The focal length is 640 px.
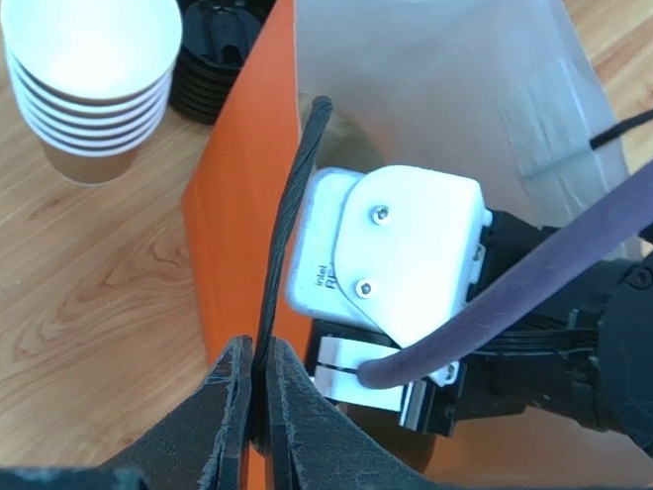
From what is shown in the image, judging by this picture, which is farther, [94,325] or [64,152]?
[94,325]

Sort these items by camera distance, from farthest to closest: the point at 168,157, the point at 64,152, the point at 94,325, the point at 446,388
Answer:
1. the point at 168,157
2. the point at 94,325
3. the point at 64,152
4. the point at 446,388

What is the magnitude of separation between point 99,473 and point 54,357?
1.390 feet

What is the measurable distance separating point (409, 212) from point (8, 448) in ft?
1.123

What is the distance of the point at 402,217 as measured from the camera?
174 millimetres

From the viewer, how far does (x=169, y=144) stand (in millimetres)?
481

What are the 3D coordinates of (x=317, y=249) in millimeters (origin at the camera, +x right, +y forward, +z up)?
(-3, 176, -2)

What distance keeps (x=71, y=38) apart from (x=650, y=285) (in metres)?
0.282

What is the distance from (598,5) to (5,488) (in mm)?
749

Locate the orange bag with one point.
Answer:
(233, 210)

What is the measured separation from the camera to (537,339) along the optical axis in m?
0.213

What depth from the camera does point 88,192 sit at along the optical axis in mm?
450

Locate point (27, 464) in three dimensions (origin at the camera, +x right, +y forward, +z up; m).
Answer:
(-0.194, 0.391, -0.142)

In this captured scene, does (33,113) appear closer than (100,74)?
No

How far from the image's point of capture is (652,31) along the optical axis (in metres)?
0.695

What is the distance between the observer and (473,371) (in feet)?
0.741

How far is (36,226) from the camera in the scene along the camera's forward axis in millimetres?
431

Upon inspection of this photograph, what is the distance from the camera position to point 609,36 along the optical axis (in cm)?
67.2
